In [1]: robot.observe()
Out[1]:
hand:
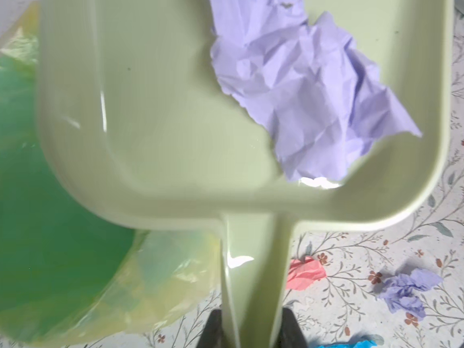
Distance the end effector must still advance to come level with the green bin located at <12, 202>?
13.9 cm or so.
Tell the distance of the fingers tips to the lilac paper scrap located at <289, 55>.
Estimated at 8.9 cm.
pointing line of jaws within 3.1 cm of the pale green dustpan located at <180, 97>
no
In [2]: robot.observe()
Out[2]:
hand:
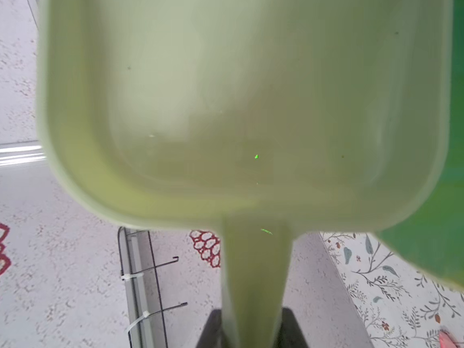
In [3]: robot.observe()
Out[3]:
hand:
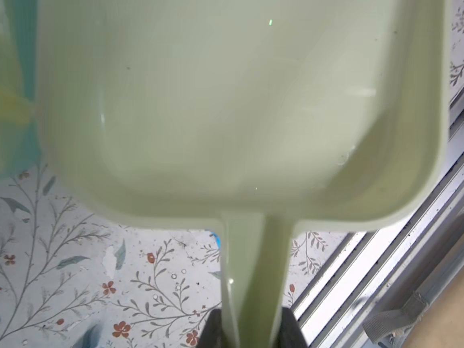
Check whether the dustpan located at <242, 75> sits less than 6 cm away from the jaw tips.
no
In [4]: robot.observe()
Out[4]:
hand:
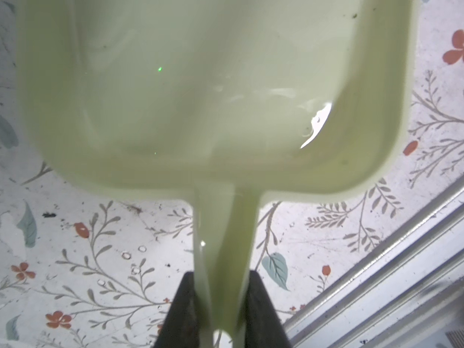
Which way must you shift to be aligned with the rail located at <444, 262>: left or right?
The rail located at <444, 262>? right.
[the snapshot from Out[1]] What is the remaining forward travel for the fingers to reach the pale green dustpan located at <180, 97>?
Looks like 3.8 cm.
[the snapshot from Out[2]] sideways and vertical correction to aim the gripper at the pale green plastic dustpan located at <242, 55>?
Needs 0.1 cm left and 8.0 cm up to point at the pale green plastic dustpan located at <242, 55>.
